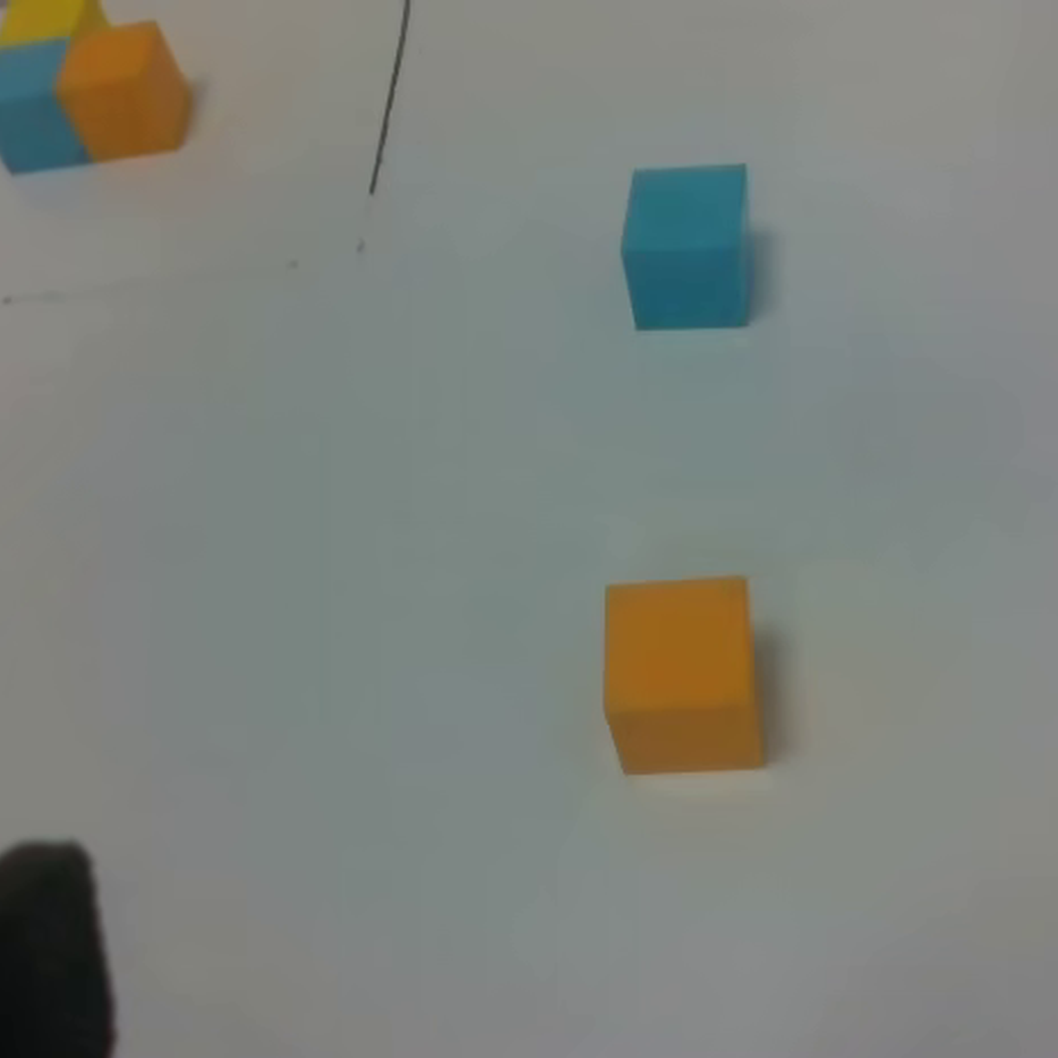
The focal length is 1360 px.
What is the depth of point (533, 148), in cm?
56.6
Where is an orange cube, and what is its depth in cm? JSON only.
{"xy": [685, 671], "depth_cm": 36.2}
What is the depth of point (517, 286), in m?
0.517
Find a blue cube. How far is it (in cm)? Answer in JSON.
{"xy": [689, 248], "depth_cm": 45.5}
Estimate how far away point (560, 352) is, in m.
0.491
